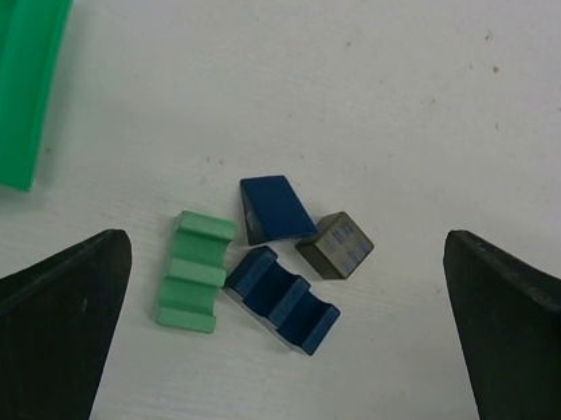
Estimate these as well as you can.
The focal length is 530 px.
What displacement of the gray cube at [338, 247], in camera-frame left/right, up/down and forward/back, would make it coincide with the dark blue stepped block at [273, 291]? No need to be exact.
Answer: 4cm left, 2cm down, 1cm back
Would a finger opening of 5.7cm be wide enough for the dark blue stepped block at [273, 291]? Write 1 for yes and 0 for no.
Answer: 1
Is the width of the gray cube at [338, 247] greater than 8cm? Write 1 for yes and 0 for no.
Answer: 0
